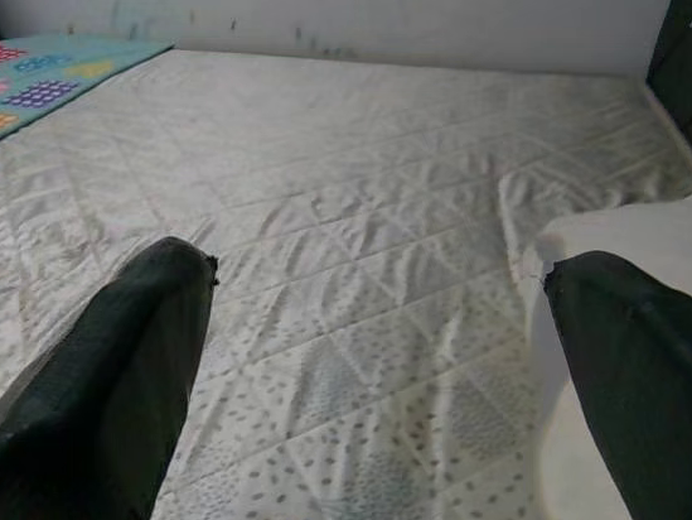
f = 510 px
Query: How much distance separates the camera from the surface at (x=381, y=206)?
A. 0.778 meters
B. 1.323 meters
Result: A
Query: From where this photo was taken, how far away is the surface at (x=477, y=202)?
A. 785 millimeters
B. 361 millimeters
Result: A
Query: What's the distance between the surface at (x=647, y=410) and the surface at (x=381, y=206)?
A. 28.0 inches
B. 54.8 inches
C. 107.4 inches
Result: A
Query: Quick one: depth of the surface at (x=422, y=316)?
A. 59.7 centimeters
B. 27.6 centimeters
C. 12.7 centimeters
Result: A
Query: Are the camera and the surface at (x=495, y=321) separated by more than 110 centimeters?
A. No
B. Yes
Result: A
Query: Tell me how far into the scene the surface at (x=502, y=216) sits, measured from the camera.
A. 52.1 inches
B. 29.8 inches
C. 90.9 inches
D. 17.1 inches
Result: B
